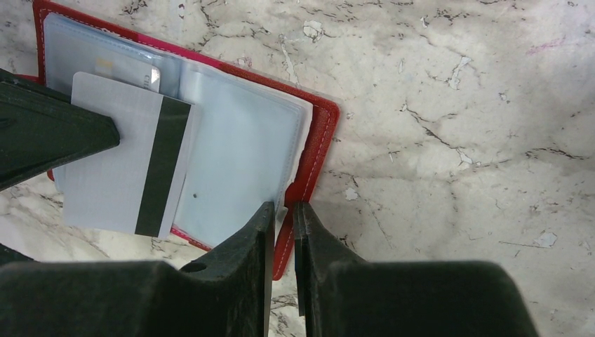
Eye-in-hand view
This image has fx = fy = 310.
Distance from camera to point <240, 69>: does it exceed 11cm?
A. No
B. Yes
B
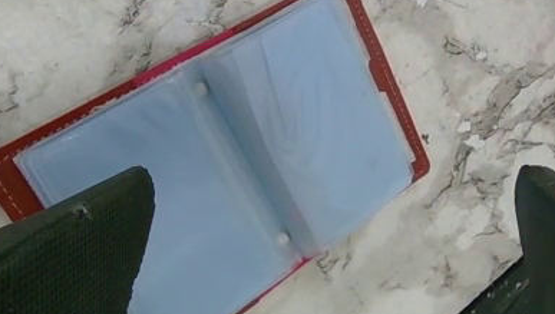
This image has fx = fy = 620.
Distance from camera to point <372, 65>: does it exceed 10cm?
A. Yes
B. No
A
